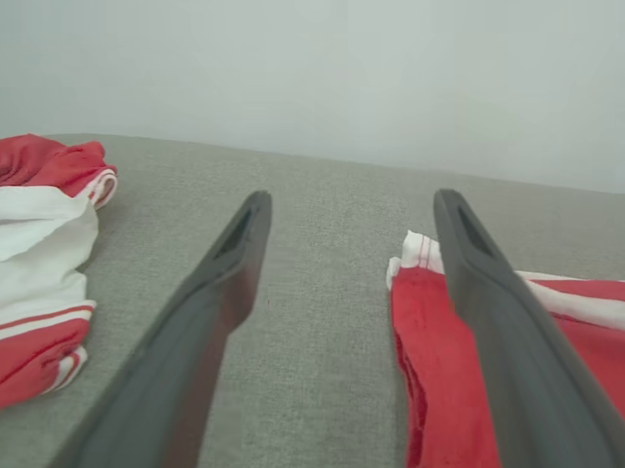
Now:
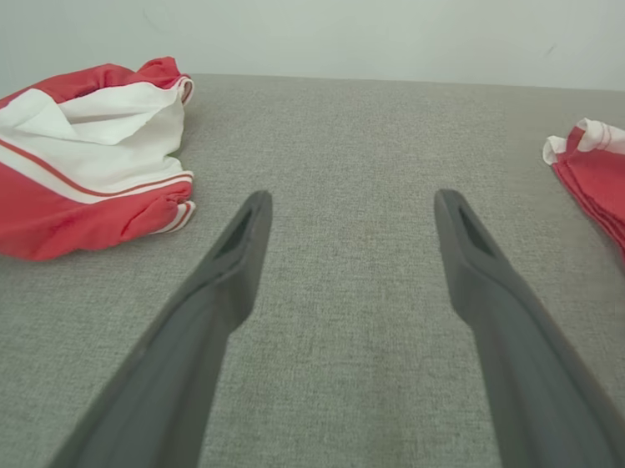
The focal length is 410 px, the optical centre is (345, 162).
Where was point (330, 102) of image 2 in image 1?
[279, 197]
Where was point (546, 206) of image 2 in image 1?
hidden
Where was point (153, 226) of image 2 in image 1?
[24, 396]
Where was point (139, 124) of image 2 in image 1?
[39, 237]
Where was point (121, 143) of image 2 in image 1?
[12, 259]
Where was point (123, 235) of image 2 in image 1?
out of view
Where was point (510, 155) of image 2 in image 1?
hidden
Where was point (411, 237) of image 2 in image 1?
[348, 414]
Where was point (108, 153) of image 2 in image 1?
out of view
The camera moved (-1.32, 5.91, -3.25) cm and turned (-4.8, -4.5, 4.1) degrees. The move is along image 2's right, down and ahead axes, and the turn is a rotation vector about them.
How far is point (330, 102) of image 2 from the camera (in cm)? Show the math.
Same point in image 1: (279, 197)
Lens distortion: small
With the camera's turn undone = (279, 197) rotated by (4.8, 4.5, -4.1) degrees = (313, 166)
Shift in y = 166 - 102 = 64 px
Pixels from centre = 166 - 162 = 4 px
Depth = (focal length * move down - pixels from centre * move ahead) / shift = (410 * 5.91 - 4 * (-3.25)) / 64 = (2423.1 - (-13)) / 64 = 2436.1 / 64 = 38.1 cm
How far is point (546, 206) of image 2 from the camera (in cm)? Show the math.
Same point in image 1: hidden, so can't triangulate
Depth: about 25.2 cm
